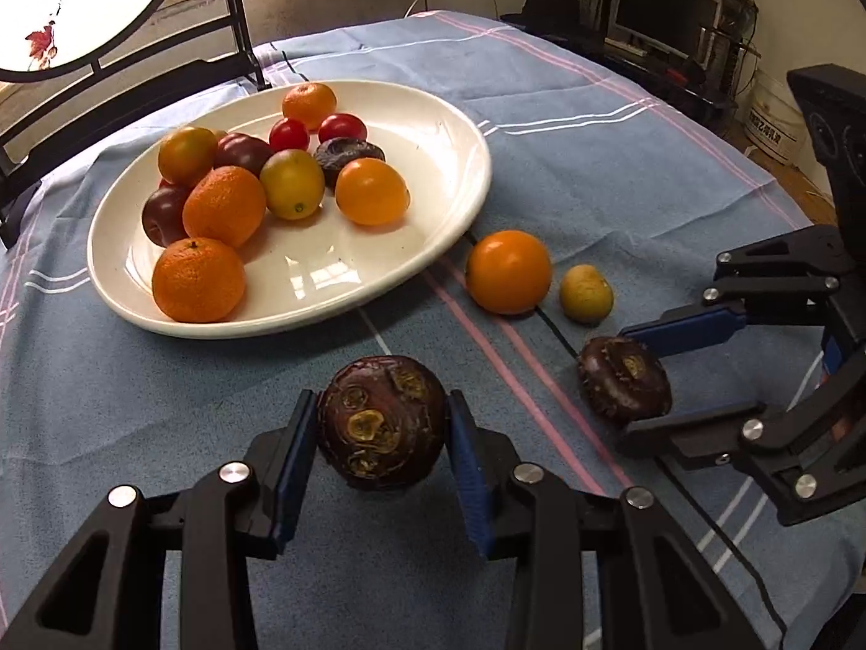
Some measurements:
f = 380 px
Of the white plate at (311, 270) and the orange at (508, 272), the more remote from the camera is the white plate.
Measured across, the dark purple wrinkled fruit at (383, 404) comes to 37 mm.
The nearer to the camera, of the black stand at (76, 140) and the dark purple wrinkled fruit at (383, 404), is the dark purple wrinkled fruit.
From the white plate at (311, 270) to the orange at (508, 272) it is 94 mm.
